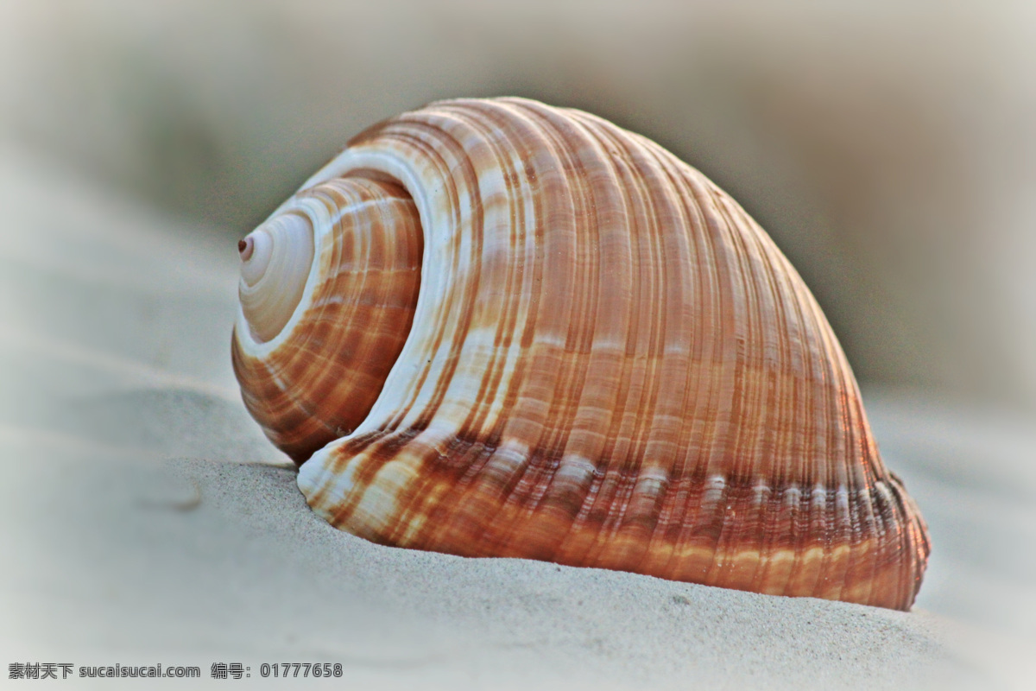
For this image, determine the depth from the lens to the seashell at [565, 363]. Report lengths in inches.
4.2 inches.
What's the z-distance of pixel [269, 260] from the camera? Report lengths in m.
0.123 meters.
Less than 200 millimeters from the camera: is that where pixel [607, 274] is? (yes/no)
Yes.
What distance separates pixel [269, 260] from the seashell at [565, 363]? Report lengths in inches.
1.5 inches.
